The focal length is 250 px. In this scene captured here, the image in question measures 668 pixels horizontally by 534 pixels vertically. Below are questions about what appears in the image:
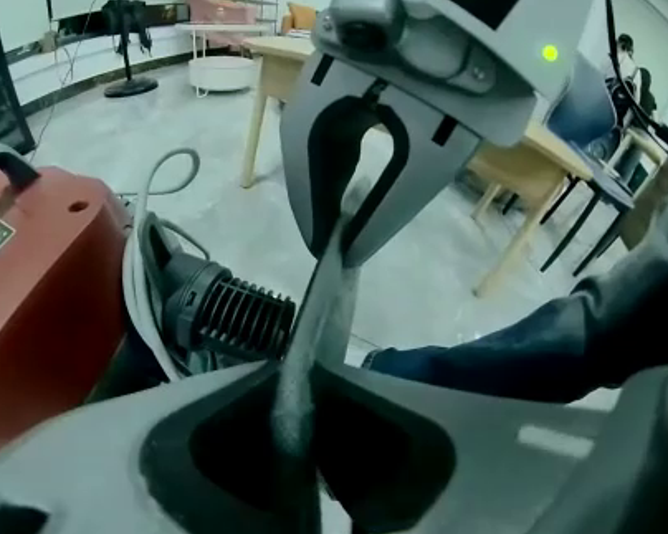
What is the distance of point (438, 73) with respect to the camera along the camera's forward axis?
82mm

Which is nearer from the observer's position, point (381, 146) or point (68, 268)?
point (68, 268)

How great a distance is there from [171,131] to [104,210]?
3.966 feet

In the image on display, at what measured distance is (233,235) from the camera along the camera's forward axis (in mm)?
661

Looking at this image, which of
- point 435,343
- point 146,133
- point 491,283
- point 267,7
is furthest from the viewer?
point 267,7

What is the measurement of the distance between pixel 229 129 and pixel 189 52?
6.738 ft

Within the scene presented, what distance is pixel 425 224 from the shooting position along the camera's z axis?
0.901 m

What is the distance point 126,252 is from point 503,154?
61.5 centimetres

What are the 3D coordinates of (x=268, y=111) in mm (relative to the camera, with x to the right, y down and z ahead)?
(-355, -898, 1236)

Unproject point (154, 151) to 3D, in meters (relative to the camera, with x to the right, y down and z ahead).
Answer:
(-0.739, -0.478, 0.801)

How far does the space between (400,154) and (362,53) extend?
52 mm

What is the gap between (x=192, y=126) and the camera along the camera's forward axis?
980 mm

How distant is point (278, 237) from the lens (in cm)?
70.4

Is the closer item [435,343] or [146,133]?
[435,343]

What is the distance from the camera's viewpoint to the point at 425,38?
7.5 cm

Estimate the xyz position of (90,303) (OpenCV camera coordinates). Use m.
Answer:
(-0.118, 0.022, 0.088)

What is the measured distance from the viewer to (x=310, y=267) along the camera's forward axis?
0.672m

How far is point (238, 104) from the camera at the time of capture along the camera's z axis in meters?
1.243

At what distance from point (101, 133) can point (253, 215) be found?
102.2 cm

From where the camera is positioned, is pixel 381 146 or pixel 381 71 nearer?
pixel 381 71

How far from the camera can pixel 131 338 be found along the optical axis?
0.117 m

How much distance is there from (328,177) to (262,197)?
2.312 ft

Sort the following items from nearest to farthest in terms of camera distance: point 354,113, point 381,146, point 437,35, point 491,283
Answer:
point 437,35 < point 354,113 < point 491,283 < point 381,146
